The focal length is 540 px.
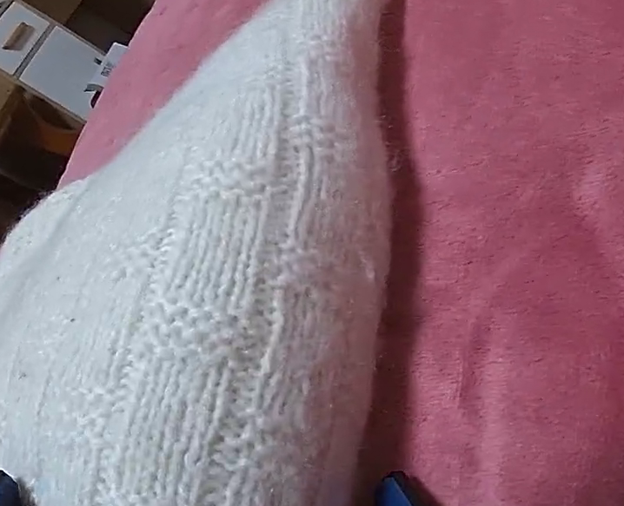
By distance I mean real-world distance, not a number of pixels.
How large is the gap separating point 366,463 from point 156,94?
0.947ft

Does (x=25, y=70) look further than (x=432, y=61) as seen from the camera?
Yes

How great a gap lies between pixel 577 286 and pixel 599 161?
28 mm

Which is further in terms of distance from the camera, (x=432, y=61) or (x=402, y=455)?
(x=432, y=61)

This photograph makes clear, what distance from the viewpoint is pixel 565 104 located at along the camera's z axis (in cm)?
10.9

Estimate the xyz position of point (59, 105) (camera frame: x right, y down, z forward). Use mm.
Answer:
(-708, -458, 1402)

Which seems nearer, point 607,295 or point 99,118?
point 607,295

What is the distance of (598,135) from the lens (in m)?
0.10

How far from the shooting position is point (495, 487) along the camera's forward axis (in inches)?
3.25

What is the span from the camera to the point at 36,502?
0.09 metres

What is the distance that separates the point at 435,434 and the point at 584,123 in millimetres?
72

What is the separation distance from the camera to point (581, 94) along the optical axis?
107 millimetres

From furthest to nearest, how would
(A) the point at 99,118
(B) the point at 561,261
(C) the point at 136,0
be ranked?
(C) the point at 136,0 → (A) the point at 99,118 → (B) the point at 561,261

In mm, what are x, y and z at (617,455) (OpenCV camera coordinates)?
(51, 29, 71)

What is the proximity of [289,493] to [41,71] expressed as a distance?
5.318ft

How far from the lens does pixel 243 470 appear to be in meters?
0.09

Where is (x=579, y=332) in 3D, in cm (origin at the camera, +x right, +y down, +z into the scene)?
(4.8, 1.2, 8.6)

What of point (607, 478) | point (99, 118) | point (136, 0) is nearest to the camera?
point (607, 478)

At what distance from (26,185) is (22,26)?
54.3 centimetres

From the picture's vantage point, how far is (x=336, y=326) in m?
0.10

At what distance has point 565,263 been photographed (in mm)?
94

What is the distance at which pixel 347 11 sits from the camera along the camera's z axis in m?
0.16
